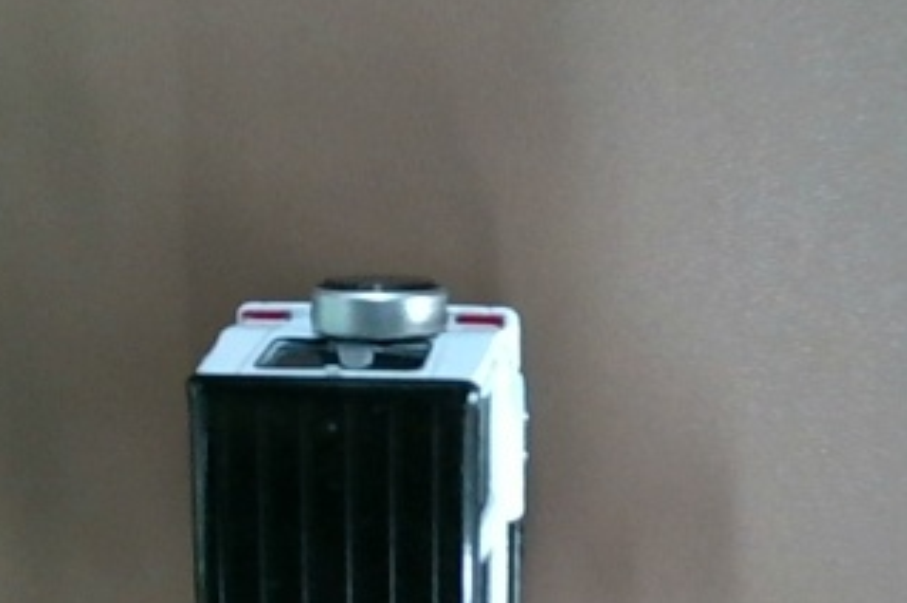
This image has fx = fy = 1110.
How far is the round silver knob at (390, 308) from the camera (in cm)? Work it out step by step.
Actual span ≈ 1.9 cm
Endpoints: (314, 308), (444, 308)
Apparent span = 444 − 314 = 130 px
Distance from the camera = focal length × actual span / apparent span = 1110 × 1.9 / 130 = 16.2 cm
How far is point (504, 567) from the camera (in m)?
0.17
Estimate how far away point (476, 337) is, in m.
0.17
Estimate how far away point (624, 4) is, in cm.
19.3
